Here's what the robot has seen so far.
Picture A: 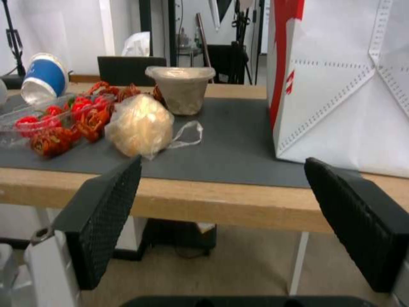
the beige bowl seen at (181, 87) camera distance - 40.1 cm
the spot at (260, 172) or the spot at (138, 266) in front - the spot at (260, 172)
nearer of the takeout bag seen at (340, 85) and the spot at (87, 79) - the takeout bag seen at (340, 85)
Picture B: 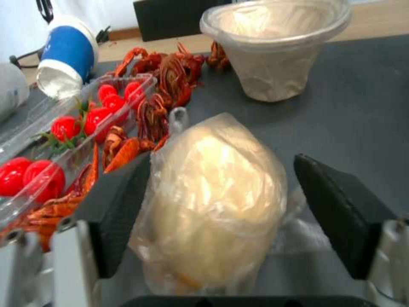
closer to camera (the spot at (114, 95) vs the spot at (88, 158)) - the spot at (88, 158)
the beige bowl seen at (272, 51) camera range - 17.7 cm
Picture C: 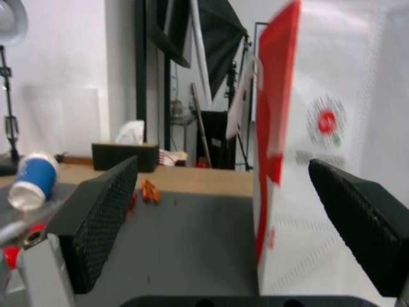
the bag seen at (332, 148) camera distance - 23.8 cm
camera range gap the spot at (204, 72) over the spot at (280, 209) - 103.5 cm
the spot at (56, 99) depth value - 87.5 cm
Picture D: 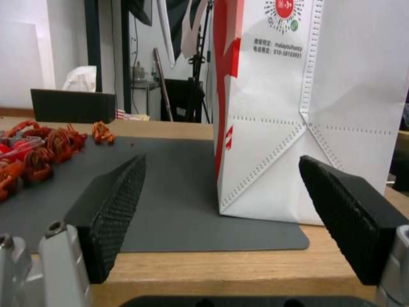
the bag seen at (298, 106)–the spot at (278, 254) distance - 12.7 cm
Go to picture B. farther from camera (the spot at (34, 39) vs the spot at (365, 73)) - the spot at (34, 39)
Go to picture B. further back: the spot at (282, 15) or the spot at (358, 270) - the spot at (282, 15)
